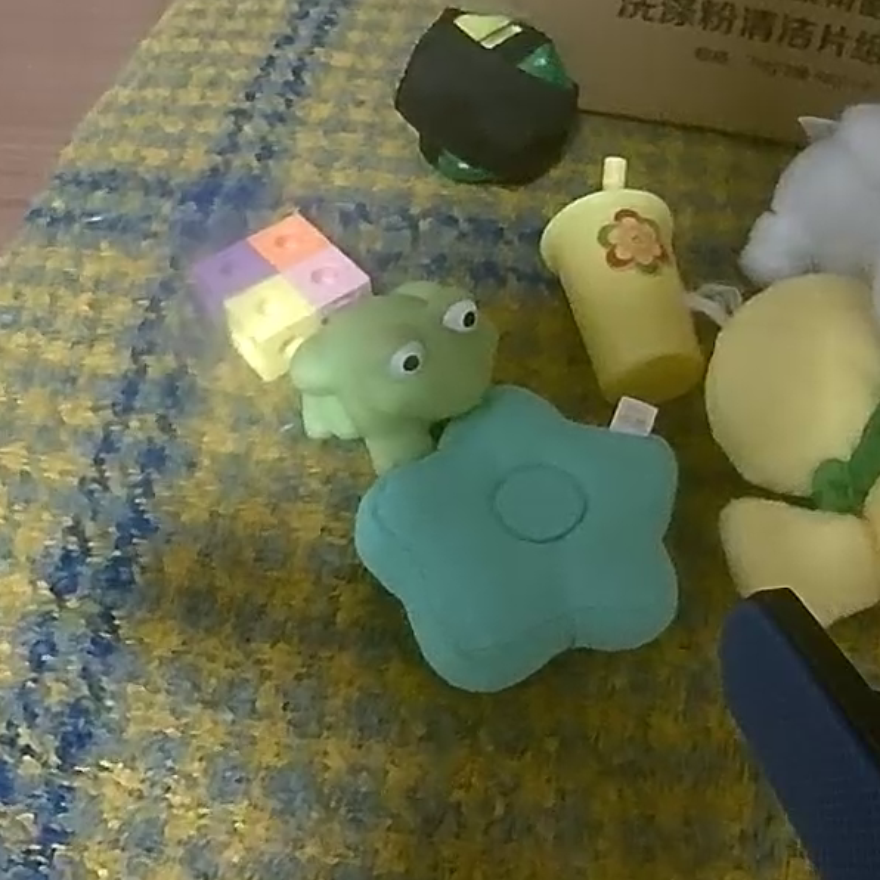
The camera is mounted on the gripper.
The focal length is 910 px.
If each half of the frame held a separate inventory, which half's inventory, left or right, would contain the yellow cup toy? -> right
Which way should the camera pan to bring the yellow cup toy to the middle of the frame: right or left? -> right
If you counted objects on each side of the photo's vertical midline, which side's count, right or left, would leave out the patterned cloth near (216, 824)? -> right
